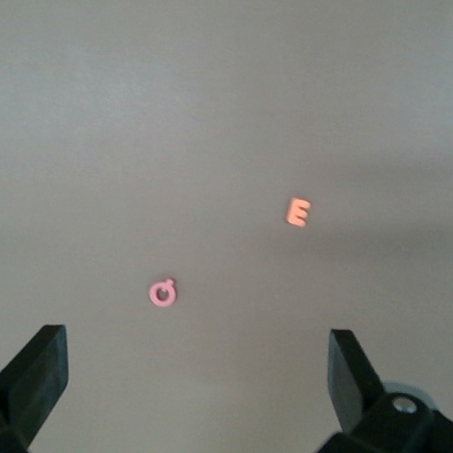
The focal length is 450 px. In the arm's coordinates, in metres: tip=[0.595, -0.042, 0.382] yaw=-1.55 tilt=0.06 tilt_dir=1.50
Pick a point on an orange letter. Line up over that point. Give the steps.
Orange letter: pixel (298, 214)
Spot straight below the gripper: (239, 207)
Offset right in the picture ≈ 0.072 m
Offset up in the picture ≈ -0.010 m
Picture right, in the arm's axes = (cos(yaw), sin(yaw)) = (cos(-1.55), sin(-1.55)) = (0.021, -1.000)
Picture up, in the arm's axes = (-sin(yaw), cos(yaw)) = (1.000, 0.021)
Move = offset right · picture right + offset up · picture up = 0.072 · (0.021, -1.000) + (-0.010) · (1.000, 0.021) = (-0.008, -0.072) m
New position = tip + move = (0.595, -0.042) + (-0.008, -0.072) = (0.587, -0.114) m
Length of the move = √((-0.008)² + (-0.072)²) = 0.072 m
Lined up already (within 0.02 m)? 0.072 ≥ 0.02, so no
